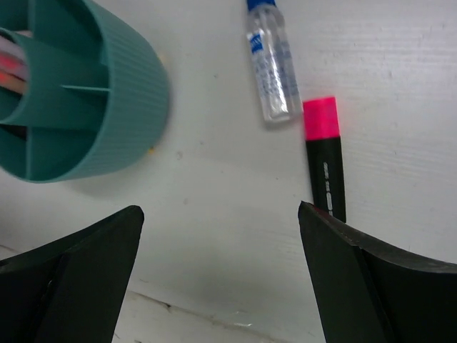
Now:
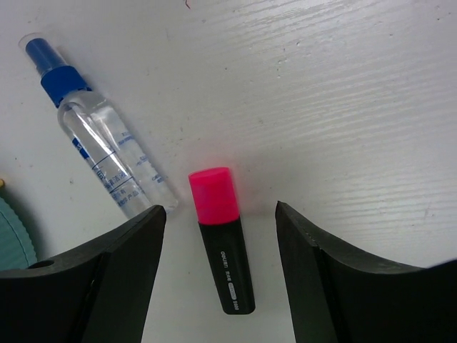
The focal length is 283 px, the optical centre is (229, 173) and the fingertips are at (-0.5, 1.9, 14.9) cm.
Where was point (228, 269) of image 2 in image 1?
[328, 179]
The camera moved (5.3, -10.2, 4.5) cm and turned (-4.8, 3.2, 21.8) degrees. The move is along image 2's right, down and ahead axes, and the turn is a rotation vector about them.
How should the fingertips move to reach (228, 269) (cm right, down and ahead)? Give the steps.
In image 1: (328, 179)
Lens distortion: small
Without the rotation = (328, 179) rotated by (4.8, -3.2, -21.8) degrees = (302, 122)
Parallax in y = 122 - 269 = -147 px
Pixels from centre = 122 - 173 = -51 px
Depth = (focal length · move down - pixels from centre · move ahead) / parallax = (283 · (-10.2) - (-51) · 4.5) / (-147) = (-2886.6 - (-229.5)) / (-147) = -2657.1 / (-147) = 18.1 cm
Right of the camera = (x - centre x) · depth / focal length = (228 - 229) · 18.1 / 283 = -0.1 cm
Down from the camera = (y - centre y) · depth / focal length = (269 - 173) · 18.1 / 283 = 6.1 cm
From the fingertips = (right, down, depth) - fingertips = (-0.1, 6.1, 18.1) - (-0.5, 1.9, 14.9) = (0.4, 4.2, 3.2) cm
Would closing now pinch that exact spot? no
